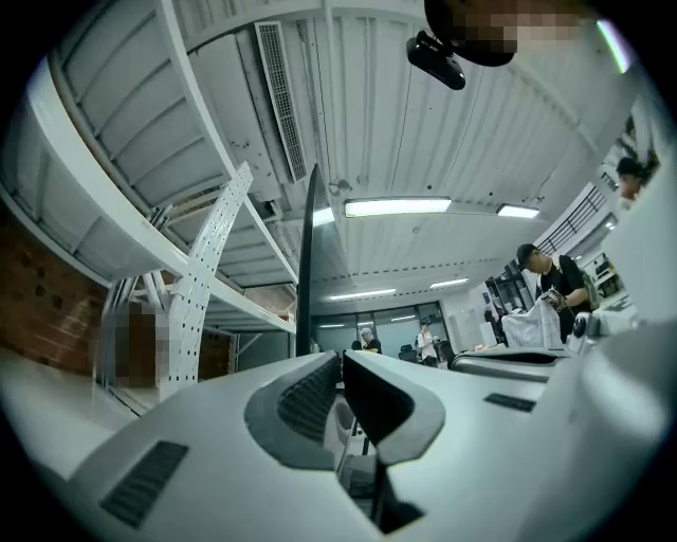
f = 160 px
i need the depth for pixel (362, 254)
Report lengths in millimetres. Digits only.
2791
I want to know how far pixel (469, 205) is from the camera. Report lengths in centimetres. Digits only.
190
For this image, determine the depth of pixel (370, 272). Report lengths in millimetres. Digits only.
3322
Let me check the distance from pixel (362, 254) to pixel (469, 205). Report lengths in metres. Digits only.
1.91
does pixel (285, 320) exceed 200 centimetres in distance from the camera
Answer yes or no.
No.
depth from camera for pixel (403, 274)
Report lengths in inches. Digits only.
138
